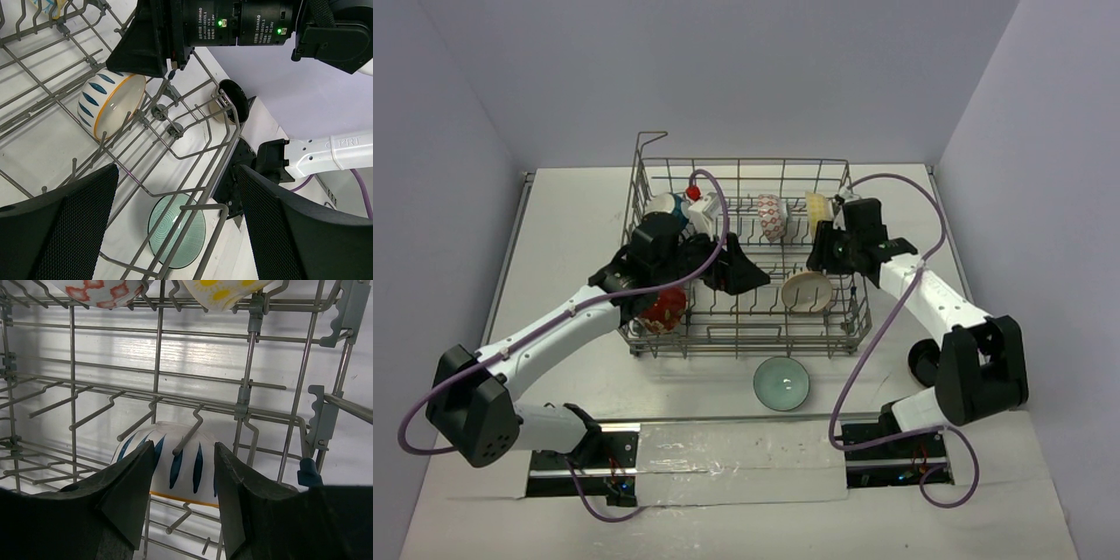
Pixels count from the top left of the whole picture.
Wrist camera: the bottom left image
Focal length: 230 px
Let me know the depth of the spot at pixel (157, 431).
Roughly 17 centimetres
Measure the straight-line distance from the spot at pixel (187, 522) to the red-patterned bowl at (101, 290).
Roughly 26 centimetres
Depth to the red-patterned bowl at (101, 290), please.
Roughly 17 centimetres
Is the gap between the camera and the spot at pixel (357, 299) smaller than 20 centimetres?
Yep
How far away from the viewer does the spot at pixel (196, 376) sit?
Roughly 24 centimetres
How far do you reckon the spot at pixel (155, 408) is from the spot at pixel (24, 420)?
Roughly 23 centimetres
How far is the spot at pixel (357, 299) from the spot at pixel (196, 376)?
Roughly 15 centimetres
